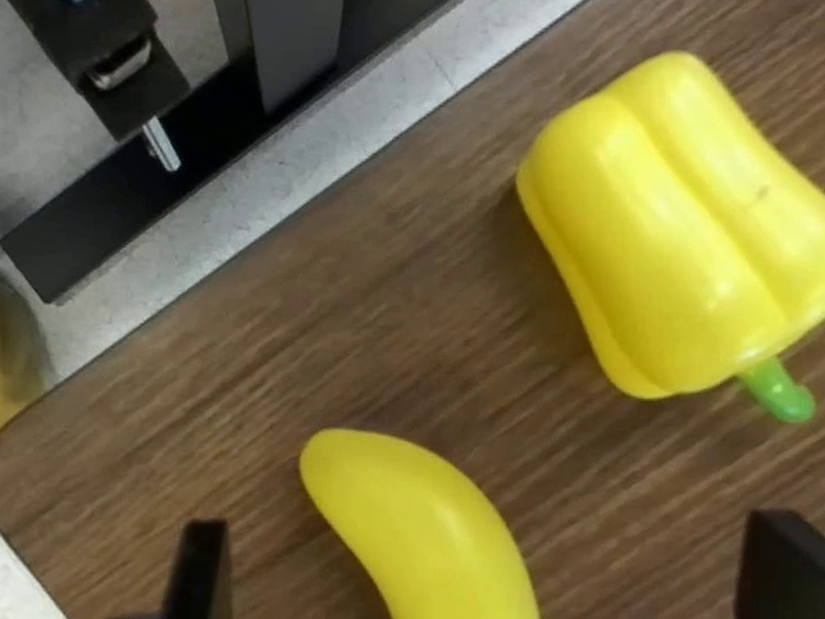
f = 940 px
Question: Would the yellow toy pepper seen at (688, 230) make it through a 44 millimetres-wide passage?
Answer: No.

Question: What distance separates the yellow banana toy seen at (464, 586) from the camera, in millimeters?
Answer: 190 millimetres.

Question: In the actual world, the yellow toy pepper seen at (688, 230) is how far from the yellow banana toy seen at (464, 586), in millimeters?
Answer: 79 millimetres.

